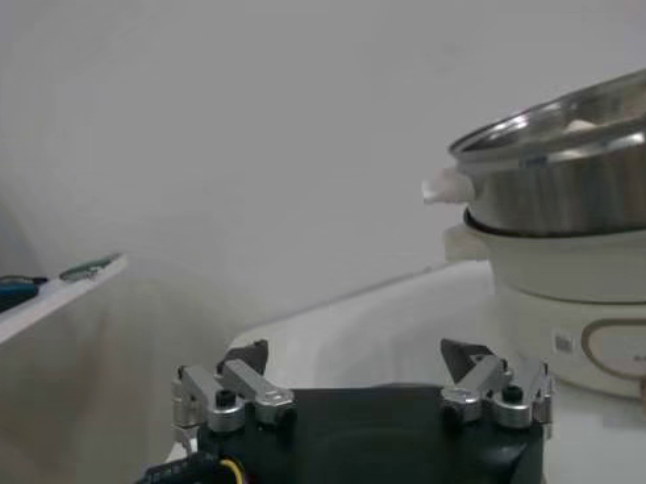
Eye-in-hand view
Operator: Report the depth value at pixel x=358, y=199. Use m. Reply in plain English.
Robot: Its depth is about 0.728 m.
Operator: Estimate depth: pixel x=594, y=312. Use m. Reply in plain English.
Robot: It's 0.313 m away.
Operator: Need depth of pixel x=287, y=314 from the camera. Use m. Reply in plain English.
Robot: Maybe 0.793 m.
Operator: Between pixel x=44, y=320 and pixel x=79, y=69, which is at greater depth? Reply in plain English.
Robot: Pixel x=44, y=320, by depth.
